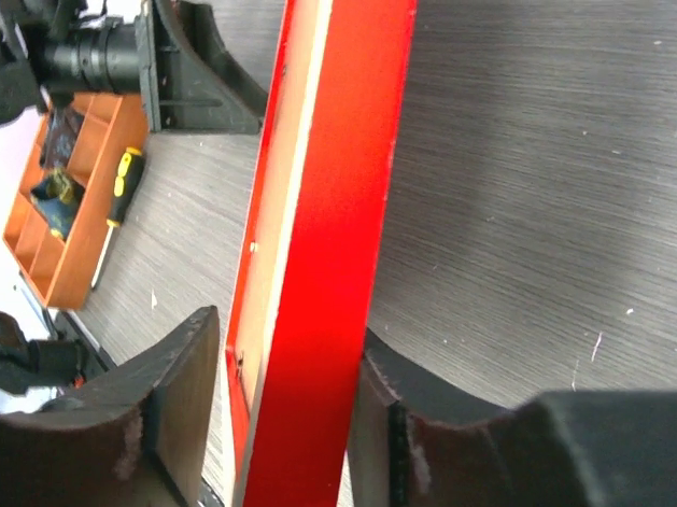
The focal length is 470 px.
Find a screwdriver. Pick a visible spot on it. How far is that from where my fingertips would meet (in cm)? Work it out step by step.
Where the fingertips would meet: pixel (274, 320), depth ≈ 14.9 cm
Screwdriver: pixel (132, 162), depth ≈ 59.0 cm
Ahead = object depth − fingertip depth = 59.0 − 14.9 = 44.1 cm
Right of the fingertips ≈ -18.9 cm
Down from the fingertips ≈ -14.8 cm
Straight-line distance = √(ahead² + right² + down²) = √(44.1² + (-18.9)² + (-14.8)²) = 50.2 cm
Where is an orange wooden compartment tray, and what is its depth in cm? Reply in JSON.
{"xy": [56, 261], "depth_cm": 66.3}
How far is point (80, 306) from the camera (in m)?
0.649
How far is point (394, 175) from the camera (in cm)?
35.7
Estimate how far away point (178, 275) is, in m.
0.518
